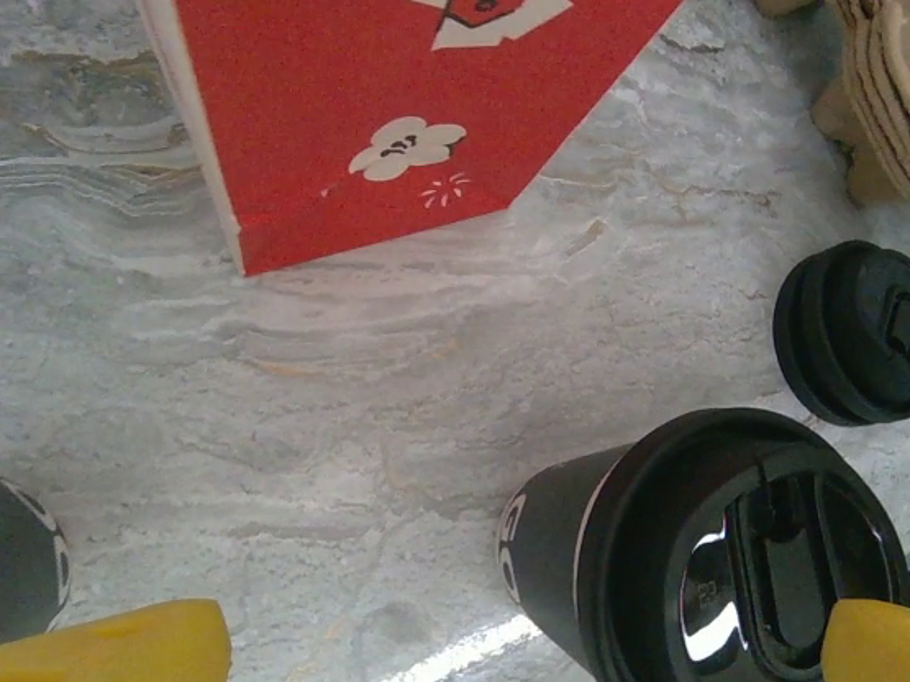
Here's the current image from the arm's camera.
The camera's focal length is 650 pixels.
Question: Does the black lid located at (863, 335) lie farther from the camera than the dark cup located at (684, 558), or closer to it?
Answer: Farther.

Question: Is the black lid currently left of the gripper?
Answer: No.

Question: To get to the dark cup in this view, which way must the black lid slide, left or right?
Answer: Left.

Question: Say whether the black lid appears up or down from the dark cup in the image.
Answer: Up.

